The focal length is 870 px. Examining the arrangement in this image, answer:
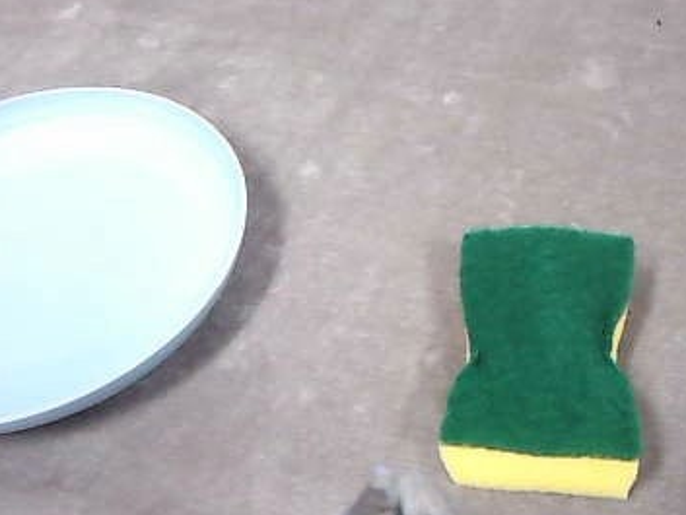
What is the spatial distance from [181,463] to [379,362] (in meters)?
0.087

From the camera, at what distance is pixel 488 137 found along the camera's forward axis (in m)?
0.435

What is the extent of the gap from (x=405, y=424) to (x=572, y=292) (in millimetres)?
81

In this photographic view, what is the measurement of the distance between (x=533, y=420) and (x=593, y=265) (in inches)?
2.83

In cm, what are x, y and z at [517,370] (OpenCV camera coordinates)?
(6.2, 4.0, 30.3)

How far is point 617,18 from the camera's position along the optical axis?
0.482 metres

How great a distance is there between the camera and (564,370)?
30.0cm

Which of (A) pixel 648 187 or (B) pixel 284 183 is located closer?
(A) pixel 648 187

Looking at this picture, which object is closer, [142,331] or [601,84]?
[142,331]

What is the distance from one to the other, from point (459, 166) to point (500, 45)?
96 millimetres

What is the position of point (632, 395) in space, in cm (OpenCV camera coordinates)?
(10.0, 4.8, 29.6)

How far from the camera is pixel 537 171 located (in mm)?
413

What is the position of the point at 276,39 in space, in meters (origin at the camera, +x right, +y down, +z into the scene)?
(-0.037, -0.123, 0.515)

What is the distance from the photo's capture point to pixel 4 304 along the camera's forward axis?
0.400 meters

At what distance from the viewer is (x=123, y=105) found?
458 millimetres

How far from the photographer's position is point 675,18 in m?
0.474

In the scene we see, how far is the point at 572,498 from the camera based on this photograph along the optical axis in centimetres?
30.2

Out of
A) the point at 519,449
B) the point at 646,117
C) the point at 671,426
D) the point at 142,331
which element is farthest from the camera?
the point at 646,117

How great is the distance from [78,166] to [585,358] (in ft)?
0.907

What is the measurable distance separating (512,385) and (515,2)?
0.281m

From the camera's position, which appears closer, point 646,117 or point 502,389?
point 502,389

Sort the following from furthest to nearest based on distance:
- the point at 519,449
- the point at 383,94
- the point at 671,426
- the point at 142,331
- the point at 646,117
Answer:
the point at 383,94
the point at 646,117
the point at 142,331
the point at 671,426
the point at 519,449

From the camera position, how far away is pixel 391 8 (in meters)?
0.519
